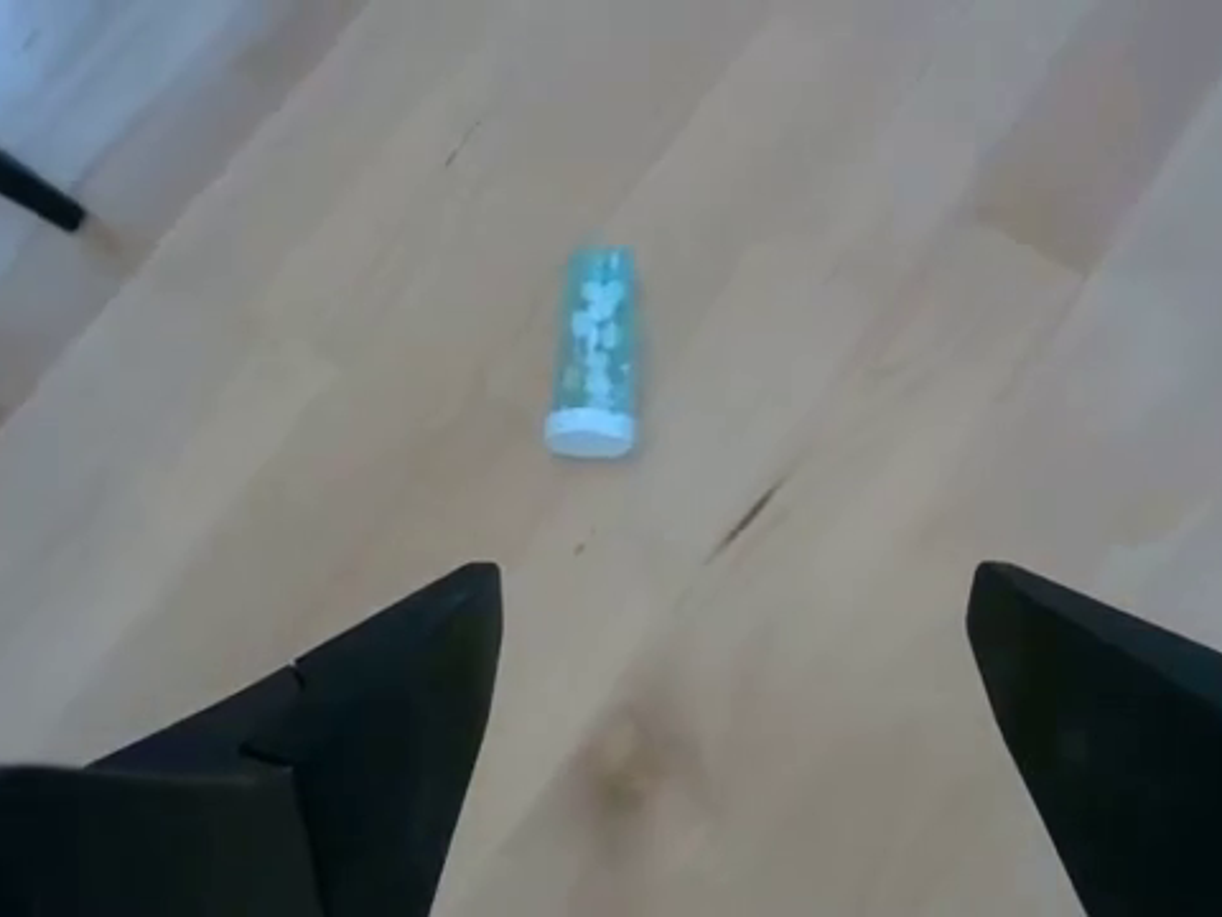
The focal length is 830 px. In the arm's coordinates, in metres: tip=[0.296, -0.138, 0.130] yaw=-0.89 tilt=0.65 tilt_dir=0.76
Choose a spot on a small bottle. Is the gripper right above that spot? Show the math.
Small bottle: at (589, 431)
Spot straight below the gripper: (725, 669)
Gap right in the image ≈ -0.038 m
Gap up in the image ≈ 0.067 m
Image right, in the arm's axes = (cos(yaw), sin(yaw)) = (cos(-0.89), sin(-0.89)) = (0.629, -0.777)
Image up, in the arm's axes = (-sin(yaw), cos(yaw)) = (0.777, 0.629)
Move = gap right × image right + gap up × image up = -0.038 × (0.629, -0.777) + 0.067 × (0.777, 0.629) = (0.028, 0.072) m
Target = tip + move = (0.296, -0.138) + (0.028, 0.072) = (0.324, -0.066) m
Distance to move = √(0.028² + 0.072²) = 0.077 m
Lined up (within 0.02 m)? 0.077 ≥ 0.02, so no
